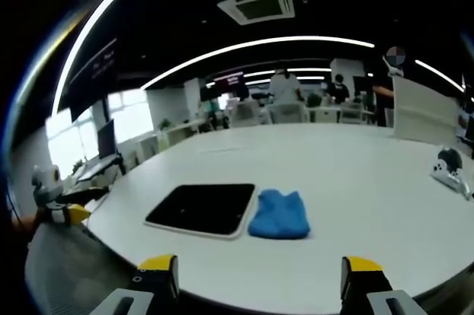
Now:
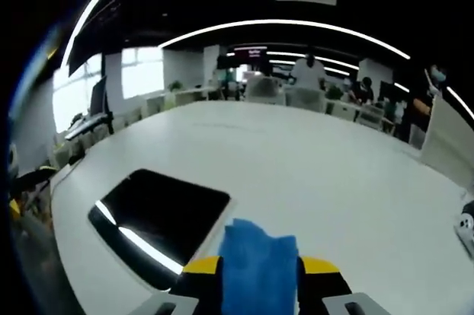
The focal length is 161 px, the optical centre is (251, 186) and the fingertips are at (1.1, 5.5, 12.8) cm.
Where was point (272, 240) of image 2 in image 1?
[285, 196]
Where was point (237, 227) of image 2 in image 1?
[264, 194]
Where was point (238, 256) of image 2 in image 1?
[268, 205]
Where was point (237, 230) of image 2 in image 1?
[264, 195]
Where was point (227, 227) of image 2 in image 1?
[258, 195]
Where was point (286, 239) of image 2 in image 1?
[293, 194]
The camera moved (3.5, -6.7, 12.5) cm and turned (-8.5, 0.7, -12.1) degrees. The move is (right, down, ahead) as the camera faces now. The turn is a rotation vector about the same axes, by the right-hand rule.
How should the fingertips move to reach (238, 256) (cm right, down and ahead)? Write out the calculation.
In image 1: (268, 205)
Lens distortion: small
With the camera's turn undone = (268, 205) rotated by (8.5, -0.7, 12.1) degrees = (264, 184)
Parallax in y = 184 - 256 = -72 px
Pixels from centre = 184 - 186 = -2 px
Depth = (focal length * move down - pixels from centre * move ahead) / parallax = (161 * (-6.7) - (-2) * 12.5) / (-72) = (-1078.7 - (-25)) / (-72) = -1053.7 / (-72) = 14.6 cm
Right of the camera ~ -1.2 cm
Down from the camera ~ 6.9 cm
Offset = (right, down, depth) - fingertips = (-1.2, 6.9, 14.6) - (1.1, 5.5, 12.8) = (-2.3, 1.4, 1.8) cm
Between the fingers? no
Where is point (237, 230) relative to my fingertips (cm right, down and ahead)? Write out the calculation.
In image 1: (264, 195)
Lens distortion: small
With the camera's turn undone = (264, 195) rotated by (8.5, -0.7, 12.1) degrees = (262, 174)
Parallax in y = 174 - 230 = -56 px
Pixels from centre = 174 - 186 = -12 px
Depth = (focal length * move down - pixels from centre * move ahead) / parallax = (161 * (-6.7) - (-12) * 12.5) / (-56) = (-1078.7 - (-150)) / (-56) = -928.7 / (-56) = 16.6 cm
Right of the camera ~ -1.5 cm
Down from the camera ~ 4.8 cm
Offset = (right, down, depth) - fingertips = (-1.5, 4.8, 16.6) - (1.1, 5.5, 12.8) = (-2.6, -0.7, 3.8) cm
Between the fingers? no
